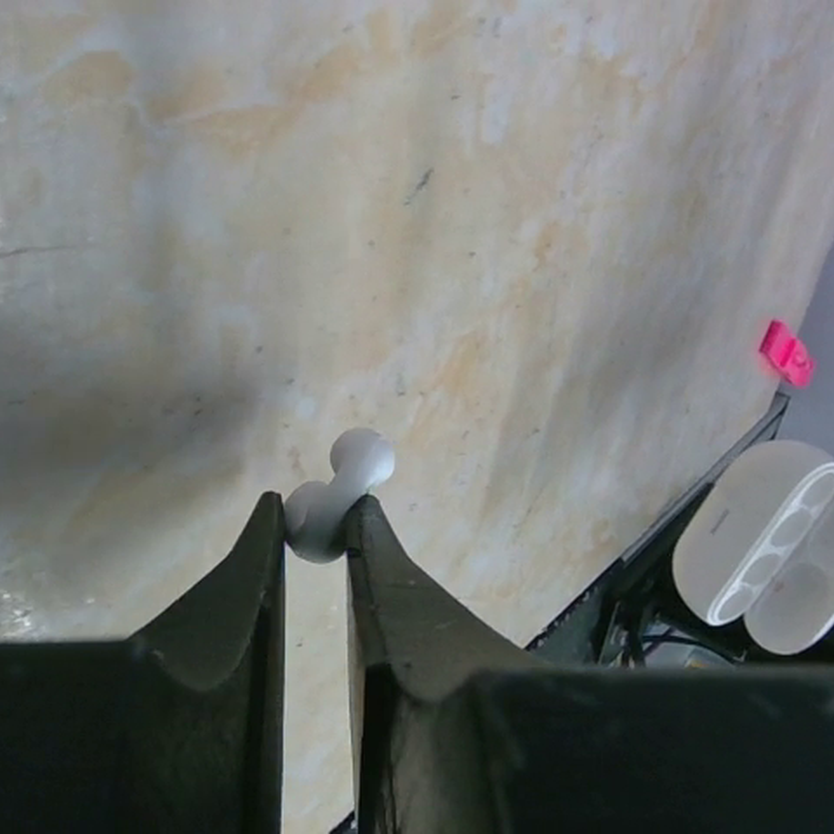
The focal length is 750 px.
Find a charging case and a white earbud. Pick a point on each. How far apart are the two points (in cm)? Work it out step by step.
Charging case: at (793, 530), depth ≈ 23.7 cm
White earbud: at (362, 459), depth ≈ 14.1 cm
Gap in the image plane ≈ 14.5 cm
Depth gap = 23.7 - 14.1 = 9.6 cm
Total distance = sqrt(gap in the image plane^2 + depth gap^2) = sqrt(14.5^2 + 9.6^2) = 17.4 cm
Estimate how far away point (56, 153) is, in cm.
10.7
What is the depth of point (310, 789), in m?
0.247
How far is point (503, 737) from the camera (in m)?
0.039
